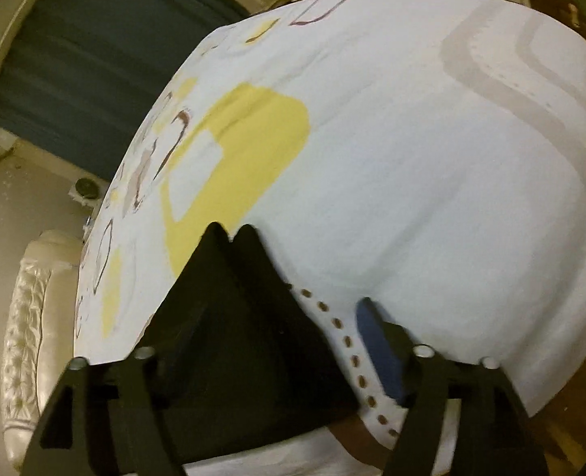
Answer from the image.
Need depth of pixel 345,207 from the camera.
13.6 centimeters.
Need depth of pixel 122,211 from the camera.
58.0 centimeters.
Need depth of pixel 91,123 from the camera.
192.1 centimeters.
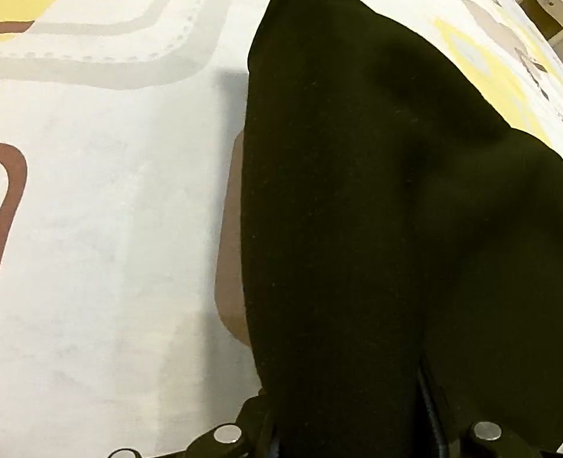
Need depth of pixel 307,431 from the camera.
7.2 centimeters.
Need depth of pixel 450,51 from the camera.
35.8 centimeters.
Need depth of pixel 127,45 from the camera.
17.6 centimeters.
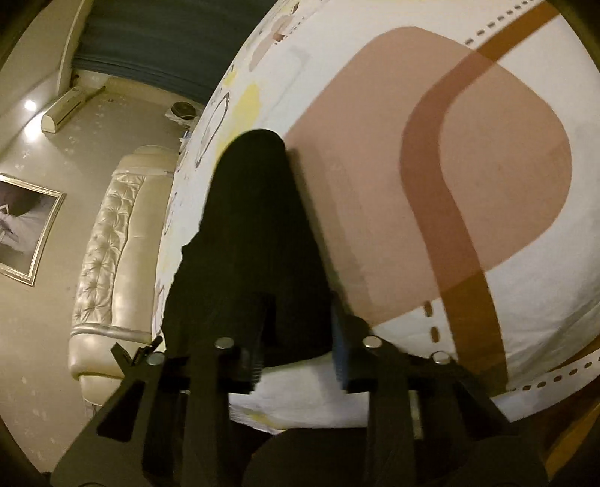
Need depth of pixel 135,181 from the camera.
143.9 centimeters.
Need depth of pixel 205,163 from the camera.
53.6 centimeters.
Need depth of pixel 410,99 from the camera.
9.5 centimeters.
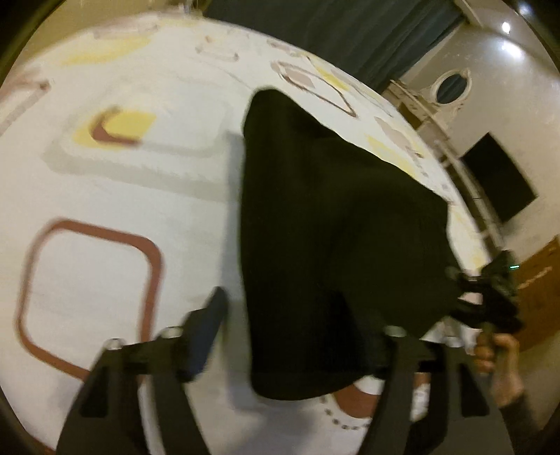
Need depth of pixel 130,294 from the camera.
9.7 centimeters.
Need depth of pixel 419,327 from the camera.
13.9 centimeters.
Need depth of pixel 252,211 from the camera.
13.0 centimeters.
